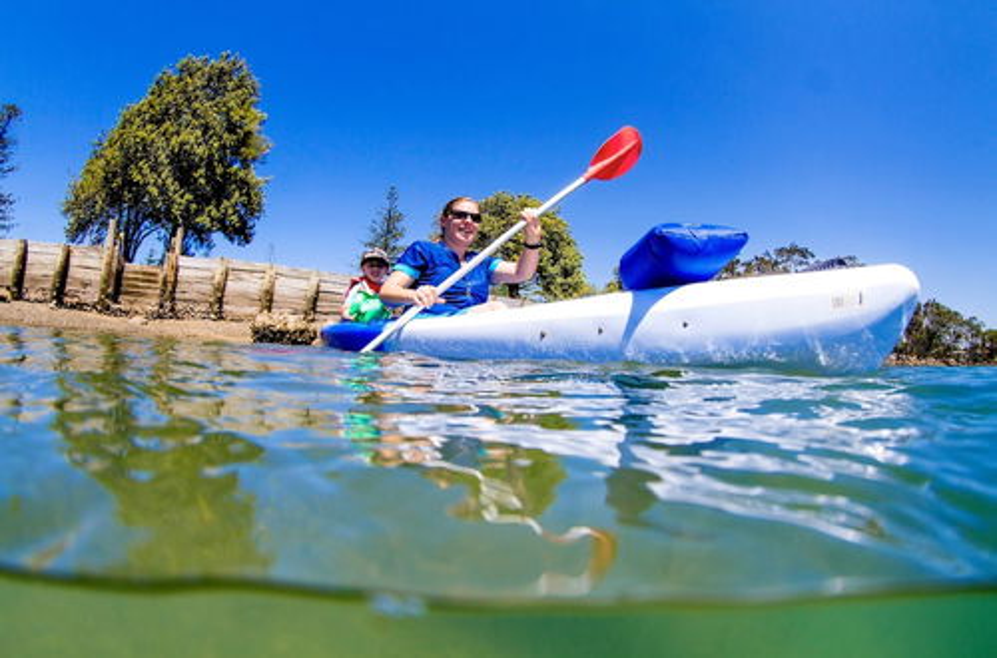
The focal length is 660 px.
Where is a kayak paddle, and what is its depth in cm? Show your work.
Location: (597, 168)
Edge pixels: (361, 351), (639, 136)
Apparent span = sqrt((639 - 361)**2 + (351 - 136)**2) = 351 px
Actual span ~ 184.7 cm
Depth = focal length * actual span / apparent span = 660 * 184.7 / 351 = 347.3 cm
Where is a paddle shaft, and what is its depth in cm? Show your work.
Location: (473, 264)
Edge pixels: (361, 351), (587, 172)
Apparent span = sqrt((587 - 361)**2 + (351 - 172)**2) = 288 px
Actual span ~ 144.8 cm
Depth = focal length * actual span / apparent span = 660 * 144.8 / 288 = 331.8 cm
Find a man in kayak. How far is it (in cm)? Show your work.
Location: (451, 258)
Edge pixels: (381, 294), (541, 234)
Apparent span = sqrt((541 - 381)**2 + (294 - 234)**2) = 171 px
Actual span ~ 90.8 cm
Depth = focal length * actual span / apparent span = 660 * 90.8 / 171 = 350.5 cm
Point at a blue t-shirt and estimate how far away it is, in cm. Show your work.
Location: (441, 268)
Edge pixels: (401, 256), (487, 294)
Apparent span = sqrt((487 - 401)**2 + (294 - 256)**2) = 94 px
Actual span ~ 49.9 cm
Depth = focal length * actual span / apparent span = 660 * 49.9 / 94 = 350.4 cm
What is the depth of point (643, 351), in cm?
272.3
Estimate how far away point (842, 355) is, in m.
2.485
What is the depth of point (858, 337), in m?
2.422
